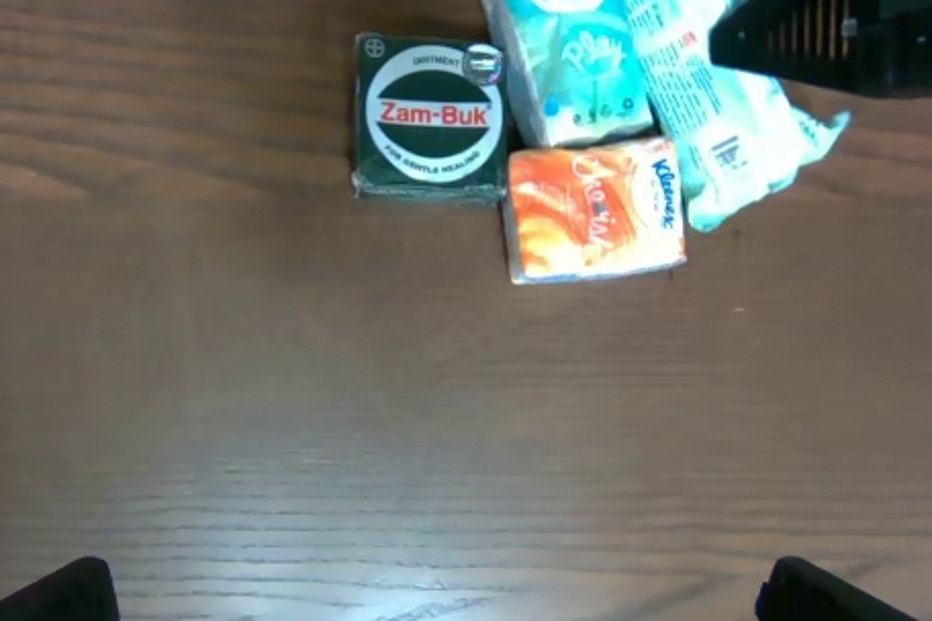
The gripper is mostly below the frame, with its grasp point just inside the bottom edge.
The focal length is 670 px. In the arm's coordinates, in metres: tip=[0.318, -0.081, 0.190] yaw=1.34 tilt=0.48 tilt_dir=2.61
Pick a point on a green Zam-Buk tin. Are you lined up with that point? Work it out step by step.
Green Zam-Buk tin: pixel (432, 105)
Going straight down, the gripper lands at: (362, 438)
Gap right in the picture ≈ 0.026 m
Gap up in the picture ≈ 0.139 m
Picture right, in the arm's axes = (cos(yaw), sin(yaw)) = (cos(1.34), sin(1.34)) = (0.229, 0.973)
Picture up, in the arm's axes = (-sin(yaw), cos(yaw)) = (-0.973, 0.229)
Move = gap right × picture right + gap up × picture up = 0.026 × (0.229, 0.973) + 0.139 × (-0.973, 0.229) = (-0.129, 0.057) m
New position = tip + move = (0.318, -0.081) + (-0.129, 0.057) = (0.189, -0.024) m
Length of the move = √((-0.129)² + 0.057²) = 0.141 m
Lined up (within 0.02 m)? 0.141 ≥ 0.02, so no
